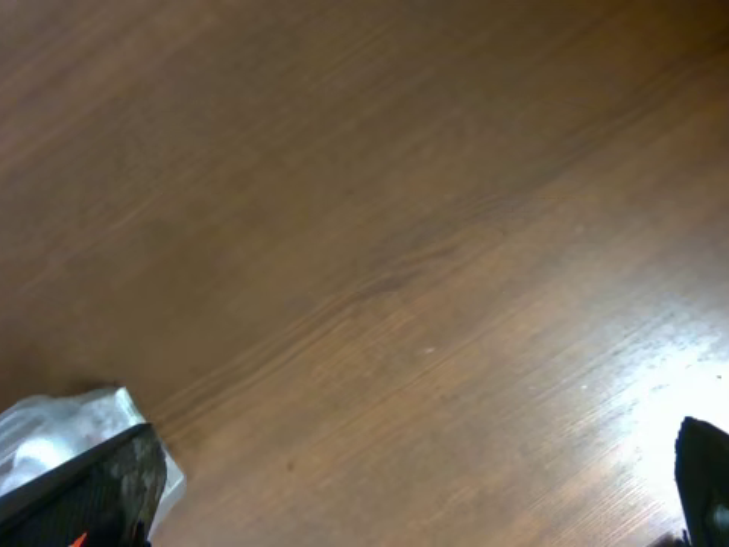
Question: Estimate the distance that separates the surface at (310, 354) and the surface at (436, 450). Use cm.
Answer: 13.4 centimeters

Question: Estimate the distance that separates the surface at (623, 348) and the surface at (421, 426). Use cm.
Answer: 18.4 centimeters

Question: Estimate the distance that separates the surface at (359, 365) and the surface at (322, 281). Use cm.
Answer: 7.7 centimeters

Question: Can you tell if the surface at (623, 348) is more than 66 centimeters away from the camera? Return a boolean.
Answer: False

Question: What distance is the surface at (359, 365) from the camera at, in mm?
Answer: 420 millimeters

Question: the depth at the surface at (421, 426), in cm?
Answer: 41.6 centimeters

